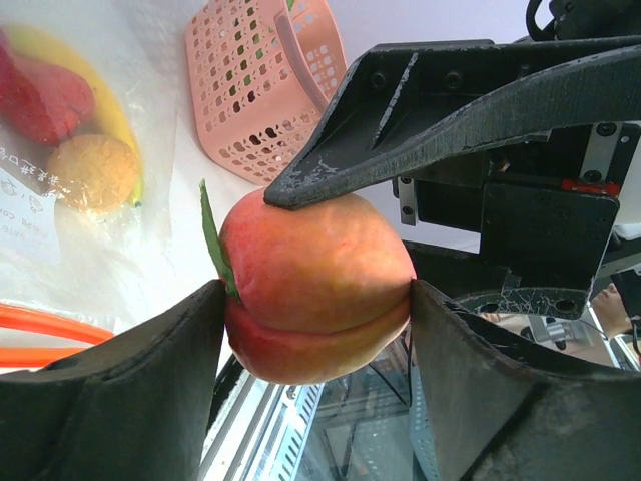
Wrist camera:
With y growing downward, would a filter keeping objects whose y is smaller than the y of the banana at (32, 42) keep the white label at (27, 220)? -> no
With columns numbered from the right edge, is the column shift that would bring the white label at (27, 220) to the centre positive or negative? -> negative
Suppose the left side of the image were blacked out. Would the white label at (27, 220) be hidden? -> yes
